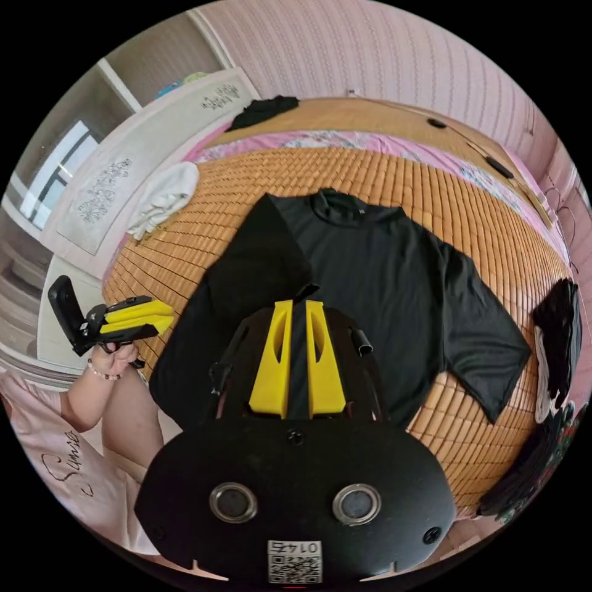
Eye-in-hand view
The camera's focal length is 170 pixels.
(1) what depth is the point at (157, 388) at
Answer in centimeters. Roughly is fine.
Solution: 26 cm
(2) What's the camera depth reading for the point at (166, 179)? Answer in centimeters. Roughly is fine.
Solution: 40 cm
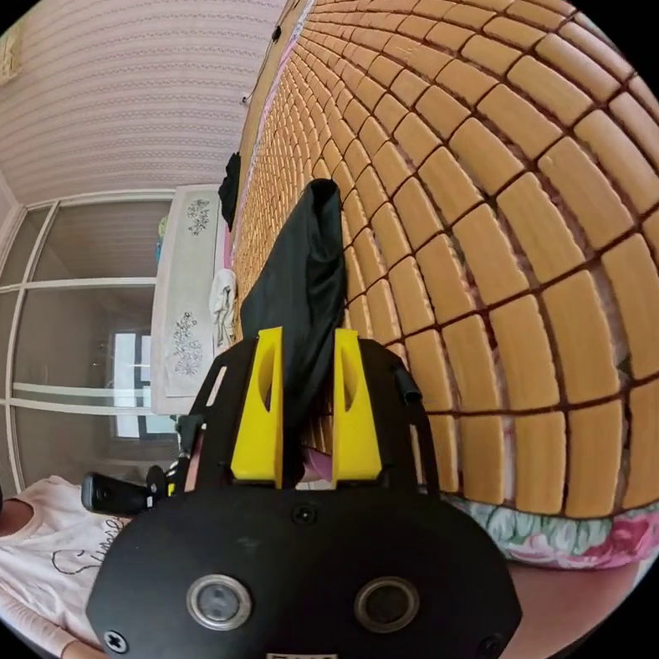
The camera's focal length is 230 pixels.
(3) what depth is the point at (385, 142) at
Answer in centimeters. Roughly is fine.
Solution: 11 cm
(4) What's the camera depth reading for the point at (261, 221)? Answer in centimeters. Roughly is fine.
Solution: 46 cm
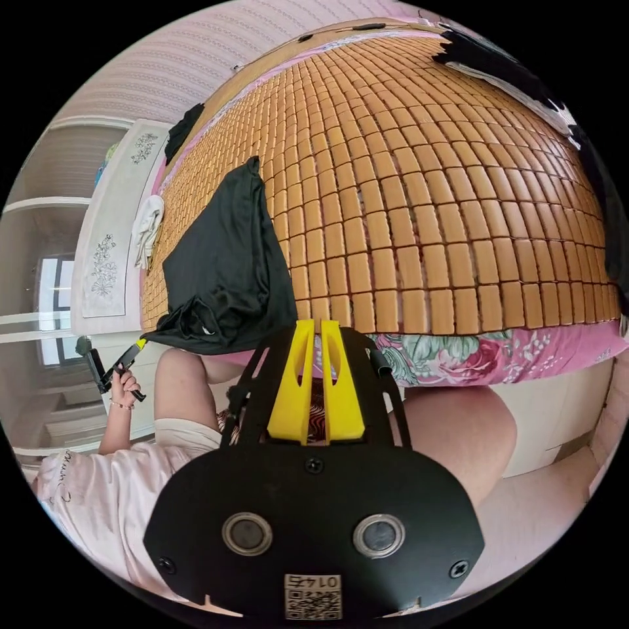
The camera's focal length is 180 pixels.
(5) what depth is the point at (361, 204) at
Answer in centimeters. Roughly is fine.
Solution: 15 cm
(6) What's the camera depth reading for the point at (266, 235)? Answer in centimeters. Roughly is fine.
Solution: 20 cm
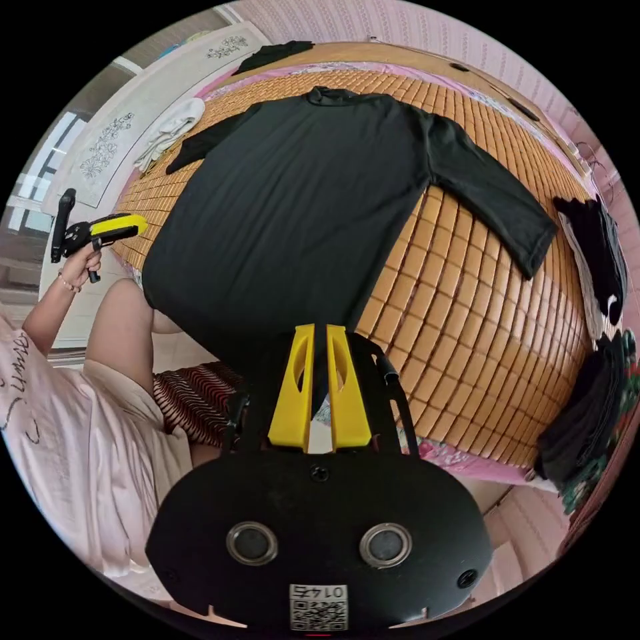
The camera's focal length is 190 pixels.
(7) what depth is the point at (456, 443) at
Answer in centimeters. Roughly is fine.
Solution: 15 cm
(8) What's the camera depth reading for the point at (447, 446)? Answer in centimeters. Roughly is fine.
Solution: 16 cm
